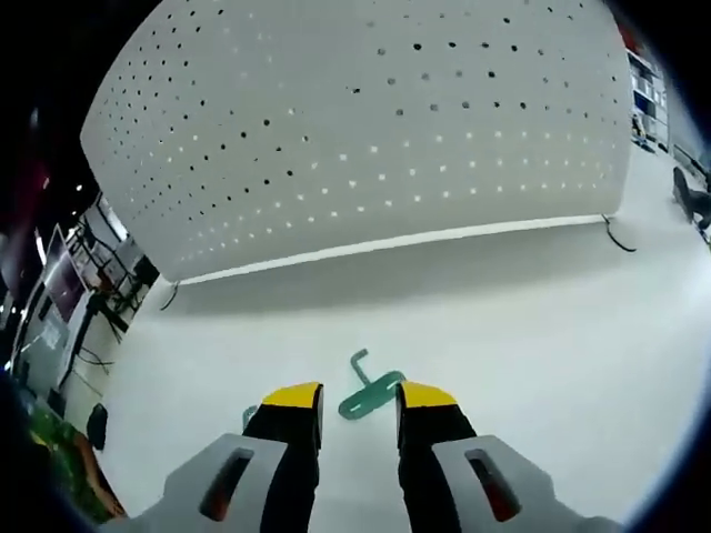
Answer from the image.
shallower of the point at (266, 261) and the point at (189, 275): The point at (266, 261).
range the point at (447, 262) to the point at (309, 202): 13.7cm.
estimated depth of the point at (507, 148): 14.3cm.
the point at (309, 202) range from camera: 20.8cm.
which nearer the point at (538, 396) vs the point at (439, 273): The point at (538, 396).
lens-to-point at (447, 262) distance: 19.8cm.
